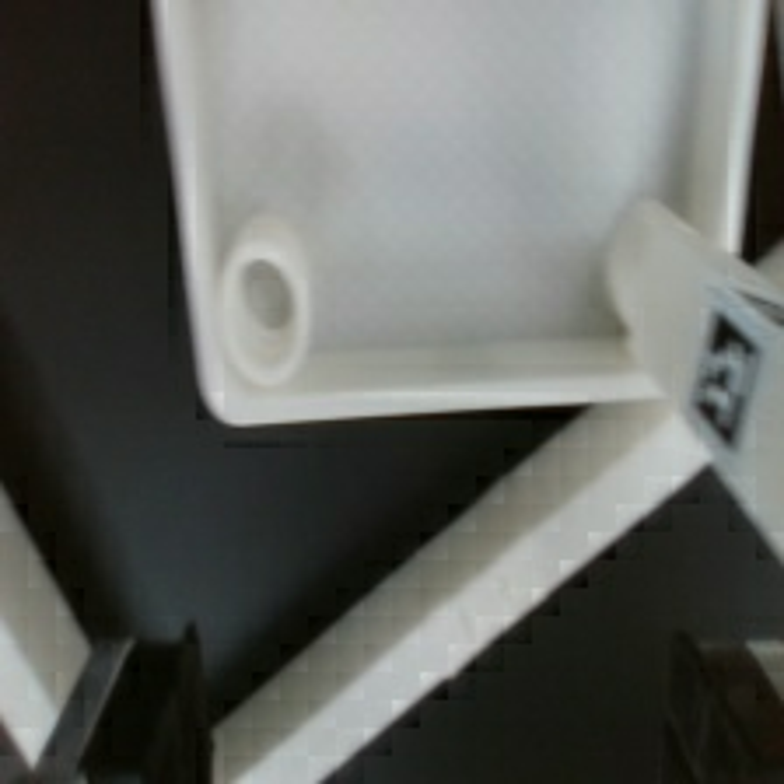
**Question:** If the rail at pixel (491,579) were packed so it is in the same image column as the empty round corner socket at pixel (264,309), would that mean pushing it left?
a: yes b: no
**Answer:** a

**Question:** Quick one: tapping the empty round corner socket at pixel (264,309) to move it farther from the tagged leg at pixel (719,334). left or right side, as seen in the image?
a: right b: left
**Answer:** a

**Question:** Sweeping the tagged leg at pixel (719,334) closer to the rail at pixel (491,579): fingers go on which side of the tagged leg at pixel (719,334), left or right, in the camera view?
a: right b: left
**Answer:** a

